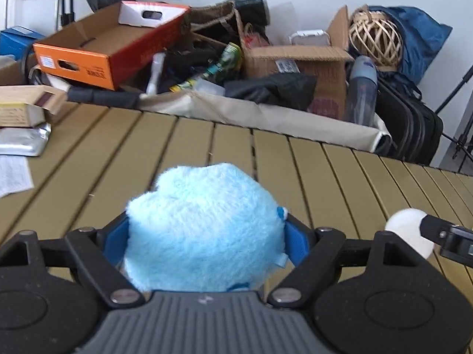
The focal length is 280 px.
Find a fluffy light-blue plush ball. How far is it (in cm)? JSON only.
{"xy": [201, 219], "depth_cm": 11.4}
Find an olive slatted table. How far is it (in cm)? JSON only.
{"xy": [246, 152], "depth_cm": 38.2}
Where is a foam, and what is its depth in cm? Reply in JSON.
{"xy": [405, 223], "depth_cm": 21.9}
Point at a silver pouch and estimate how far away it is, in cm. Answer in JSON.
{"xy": [20, 141], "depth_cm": 31.6}
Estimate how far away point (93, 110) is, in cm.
43.1
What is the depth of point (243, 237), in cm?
11.1
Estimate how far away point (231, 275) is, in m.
0.107
